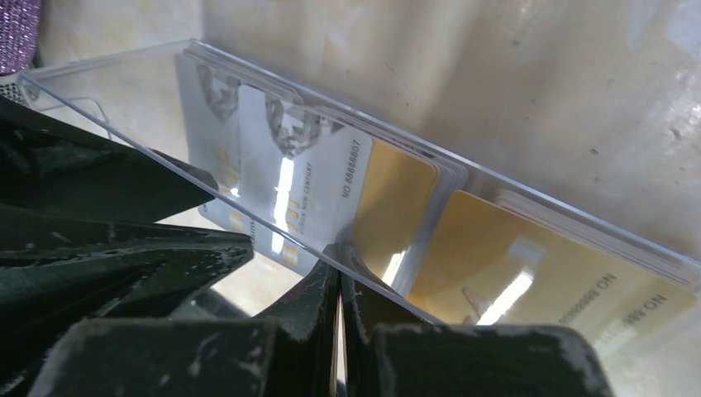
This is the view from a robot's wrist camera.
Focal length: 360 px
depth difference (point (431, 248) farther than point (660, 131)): 3.7 cm
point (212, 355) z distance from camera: 3.1 cm
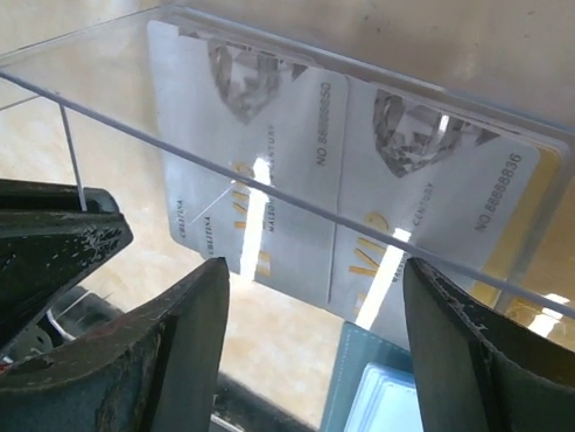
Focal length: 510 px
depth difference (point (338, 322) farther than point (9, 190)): 5.1 cm
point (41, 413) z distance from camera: 5.3 cm
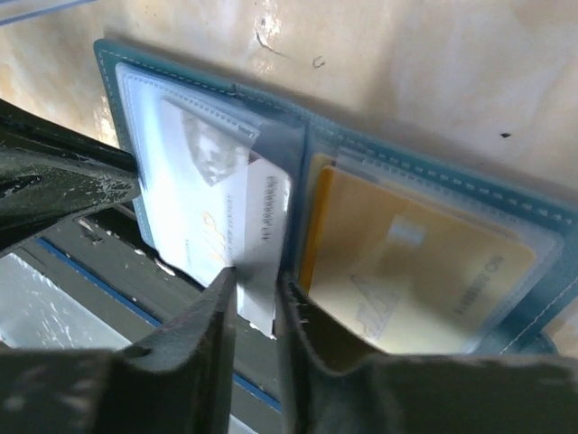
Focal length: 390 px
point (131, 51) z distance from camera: 13.0 cm
